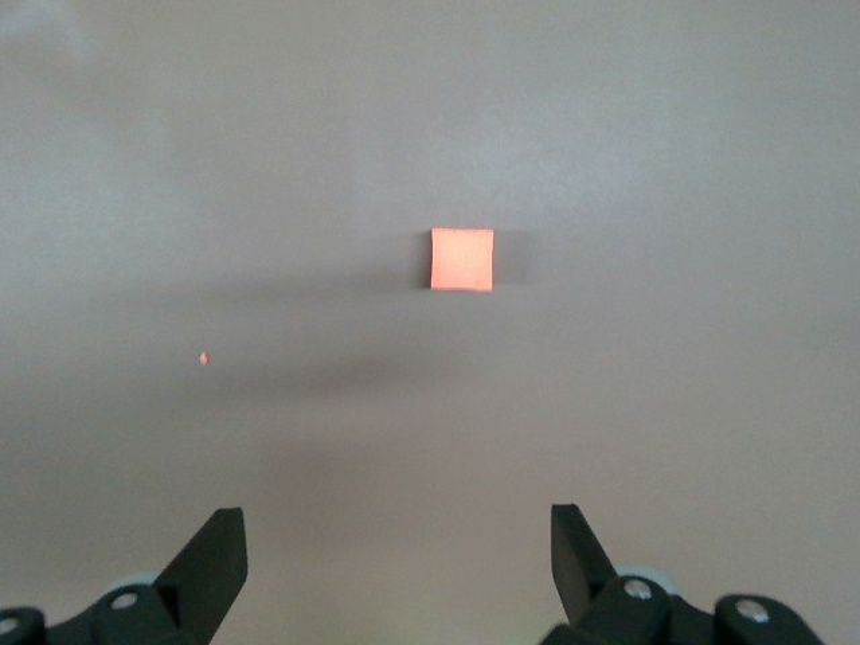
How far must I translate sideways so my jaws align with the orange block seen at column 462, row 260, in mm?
44 mm right or so.

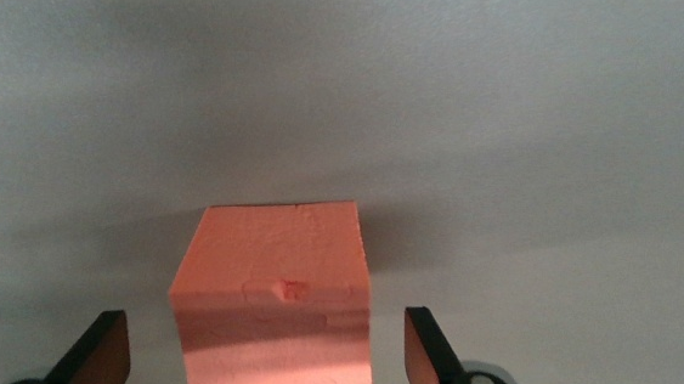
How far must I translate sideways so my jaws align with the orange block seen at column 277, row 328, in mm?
4 mm right or so.

